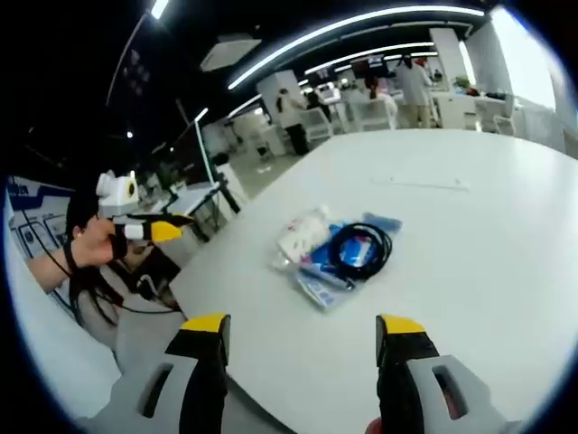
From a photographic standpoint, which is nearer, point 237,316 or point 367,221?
point 237,316

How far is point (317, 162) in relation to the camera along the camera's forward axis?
0.828 metres

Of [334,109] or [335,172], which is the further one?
[334,109]

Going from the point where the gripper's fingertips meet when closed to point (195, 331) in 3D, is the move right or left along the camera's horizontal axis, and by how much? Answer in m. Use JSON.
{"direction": "left", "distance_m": 0.066}

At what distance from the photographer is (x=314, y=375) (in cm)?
19.9

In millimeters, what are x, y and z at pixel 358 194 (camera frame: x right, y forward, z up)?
(166, 497, 82)

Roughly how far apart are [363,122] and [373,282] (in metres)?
2.514

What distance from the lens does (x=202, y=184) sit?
638 millimetres

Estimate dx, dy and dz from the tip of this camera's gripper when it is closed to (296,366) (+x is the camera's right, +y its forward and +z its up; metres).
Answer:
(-0.013, 0.090, -0.145)

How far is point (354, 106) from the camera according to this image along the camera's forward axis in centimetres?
210.8

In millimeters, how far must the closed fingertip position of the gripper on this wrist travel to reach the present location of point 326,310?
174

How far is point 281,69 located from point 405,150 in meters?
4.191

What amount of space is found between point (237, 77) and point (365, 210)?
15.984ft

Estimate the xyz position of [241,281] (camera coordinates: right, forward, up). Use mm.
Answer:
(-127, 405, -127)

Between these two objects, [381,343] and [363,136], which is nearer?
[381,343]

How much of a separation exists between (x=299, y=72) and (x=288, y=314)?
452.7 cm

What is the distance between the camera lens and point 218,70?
2.954 metres

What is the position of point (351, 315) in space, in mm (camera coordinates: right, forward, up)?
(80, 256, -134)

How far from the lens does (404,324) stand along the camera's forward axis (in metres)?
0.084

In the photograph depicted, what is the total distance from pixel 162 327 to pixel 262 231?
37.6cm

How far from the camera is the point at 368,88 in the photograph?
1800 millimetres

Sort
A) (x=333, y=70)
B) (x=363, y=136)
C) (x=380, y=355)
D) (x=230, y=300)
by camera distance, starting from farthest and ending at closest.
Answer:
1. (x=333, y=70)
2. (x=363, y=136)
3. (x=230, y=300)
4. (x=380, y=355)

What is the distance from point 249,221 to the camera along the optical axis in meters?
0.620

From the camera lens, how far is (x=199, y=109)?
3743mm

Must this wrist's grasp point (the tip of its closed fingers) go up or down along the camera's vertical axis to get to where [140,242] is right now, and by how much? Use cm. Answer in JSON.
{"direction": "up", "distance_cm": 2.7}

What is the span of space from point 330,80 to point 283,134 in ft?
4.968

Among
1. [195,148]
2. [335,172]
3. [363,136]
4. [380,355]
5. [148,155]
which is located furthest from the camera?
[148,155]
